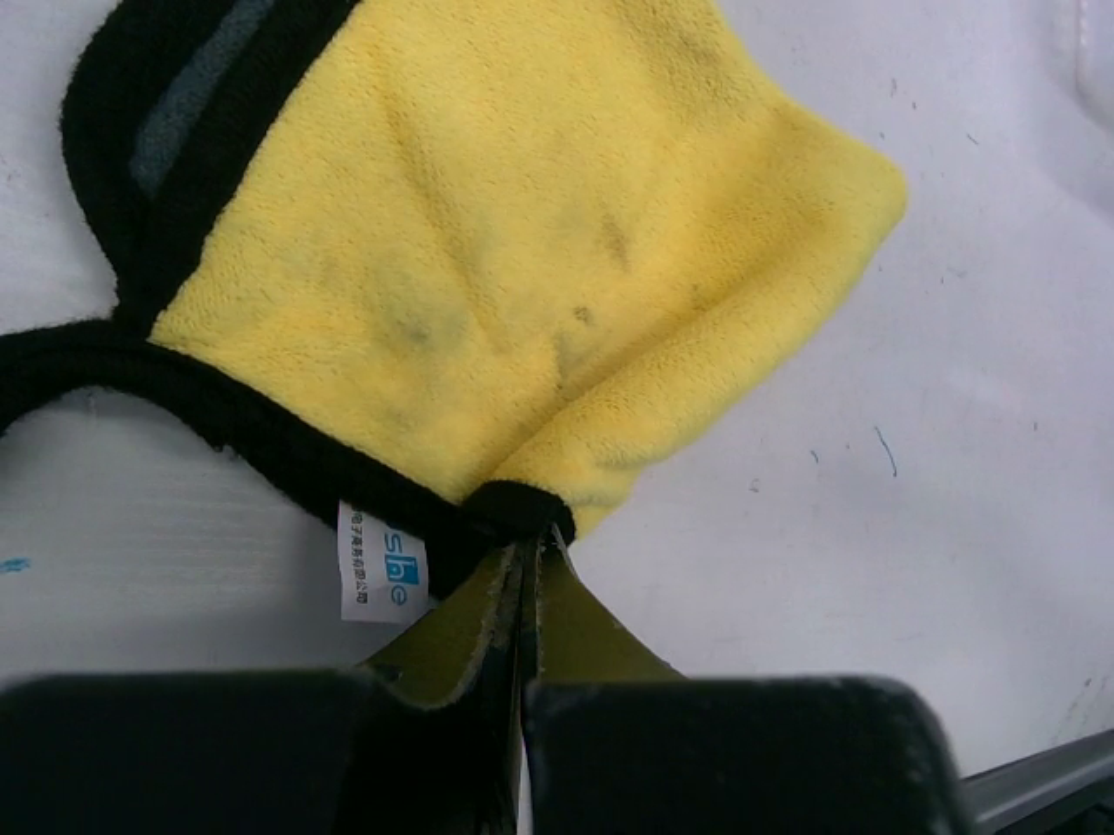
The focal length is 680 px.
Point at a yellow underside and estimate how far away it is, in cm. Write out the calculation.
Position in the image: (524, 233)
Endpoints: (295, 93), (769, 369)
Size in the image = √((769 - 295)² + (369 - 93)²) = 548 px
Physical size ≈ 11.4 cm
Depth = focal length × physical size / size in the image = 680 × 11.4 / 548 = 14.1 cm
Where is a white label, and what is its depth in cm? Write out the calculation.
Position in the image: (385, 574)
Endpoints: (382, 524), (382, 621)
Size in the image = 621 - 524 = 97 px
Physical size ≈ 1.9 cm
Depth = focal length × physical size / size in the image = 680 × 1.9 / 97 = 13.3 cm
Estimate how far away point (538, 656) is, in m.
0.080
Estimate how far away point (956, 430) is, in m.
0.281
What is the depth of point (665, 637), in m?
0.187
